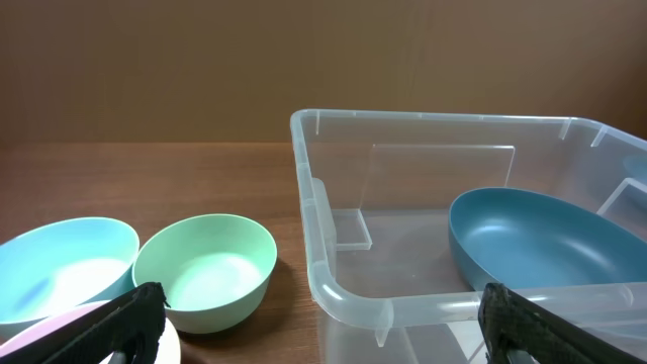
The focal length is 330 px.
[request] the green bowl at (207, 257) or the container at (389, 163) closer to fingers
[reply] green bowl
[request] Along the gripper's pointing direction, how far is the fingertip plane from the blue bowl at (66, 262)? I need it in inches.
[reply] 7.0
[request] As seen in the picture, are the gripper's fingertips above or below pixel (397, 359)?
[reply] above
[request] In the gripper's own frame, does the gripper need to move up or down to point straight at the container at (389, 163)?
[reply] down
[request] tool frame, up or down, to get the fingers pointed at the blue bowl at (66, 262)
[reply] down
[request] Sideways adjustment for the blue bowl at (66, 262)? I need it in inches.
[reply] left 9.8
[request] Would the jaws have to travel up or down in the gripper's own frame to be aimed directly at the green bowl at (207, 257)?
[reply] down
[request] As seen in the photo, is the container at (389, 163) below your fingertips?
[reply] no
